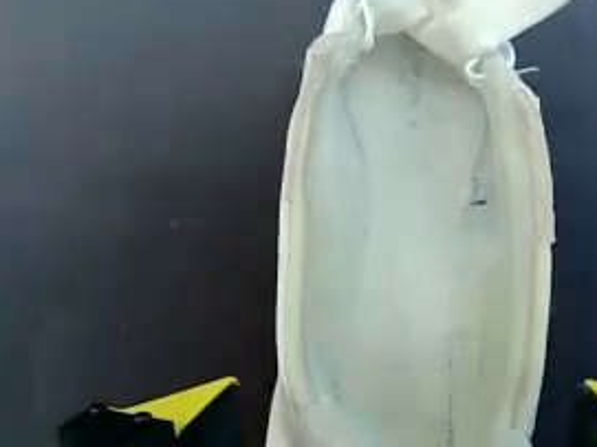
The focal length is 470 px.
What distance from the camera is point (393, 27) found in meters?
0.142

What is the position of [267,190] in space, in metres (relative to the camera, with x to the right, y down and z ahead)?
(-0.016, -0.016, 0.235)

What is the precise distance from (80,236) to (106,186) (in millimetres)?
32

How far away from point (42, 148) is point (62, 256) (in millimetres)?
80

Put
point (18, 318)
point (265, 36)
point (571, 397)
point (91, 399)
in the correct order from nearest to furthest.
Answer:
point (571, 397), point (91, 399), point (18, 318), point (265, 36)

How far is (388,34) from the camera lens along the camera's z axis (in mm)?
146

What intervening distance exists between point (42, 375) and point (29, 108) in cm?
17.8

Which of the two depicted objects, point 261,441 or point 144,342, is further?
point 144,342

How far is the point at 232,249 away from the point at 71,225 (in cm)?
9.7

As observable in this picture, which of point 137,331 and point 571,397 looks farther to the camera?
point 137,331

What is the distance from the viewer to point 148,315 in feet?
0.697

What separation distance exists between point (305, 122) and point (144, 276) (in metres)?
0.130

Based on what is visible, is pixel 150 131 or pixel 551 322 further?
pixel 150 131

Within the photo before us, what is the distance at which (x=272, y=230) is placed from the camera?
0.226 metres

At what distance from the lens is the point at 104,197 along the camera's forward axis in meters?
0.243

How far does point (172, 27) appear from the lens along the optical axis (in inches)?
11.77

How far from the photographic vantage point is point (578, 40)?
0.888 feet

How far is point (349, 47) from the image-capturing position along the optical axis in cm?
13.7

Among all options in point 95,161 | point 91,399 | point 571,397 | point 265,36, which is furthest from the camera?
point 265,36

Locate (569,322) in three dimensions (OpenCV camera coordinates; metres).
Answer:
(0.126, 0.049, 0.190)

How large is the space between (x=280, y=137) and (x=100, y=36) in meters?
0.176

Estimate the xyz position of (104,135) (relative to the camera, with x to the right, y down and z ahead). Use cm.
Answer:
(-11.9, -5.1, 26.2)

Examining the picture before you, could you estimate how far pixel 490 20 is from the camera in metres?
0.121
